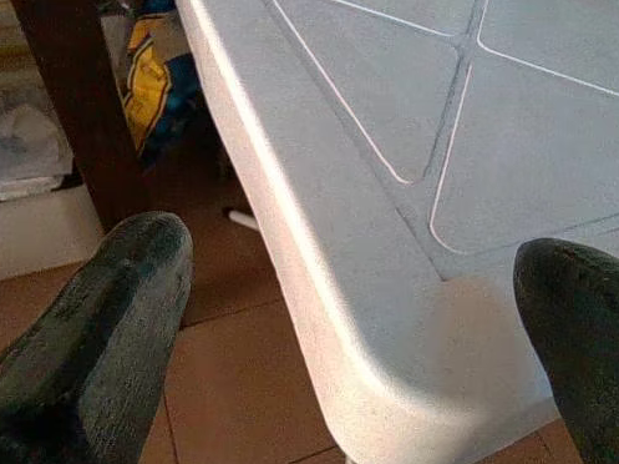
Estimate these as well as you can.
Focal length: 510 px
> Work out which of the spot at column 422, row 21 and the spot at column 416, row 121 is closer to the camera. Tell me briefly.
Pretty sure it's the spot at column 416, row 121.
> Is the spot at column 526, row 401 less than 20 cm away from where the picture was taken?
yes
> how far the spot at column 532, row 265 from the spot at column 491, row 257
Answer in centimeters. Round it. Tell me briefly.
3 cm
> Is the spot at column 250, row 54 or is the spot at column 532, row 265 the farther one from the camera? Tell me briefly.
It would be the spot at column 250, row 54.
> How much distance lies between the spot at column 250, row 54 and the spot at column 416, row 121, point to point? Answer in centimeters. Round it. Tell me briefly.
7 cm
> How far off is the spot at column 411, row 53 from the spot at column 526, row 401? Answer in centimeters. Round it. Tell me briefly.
Around 13 cm, point to point.
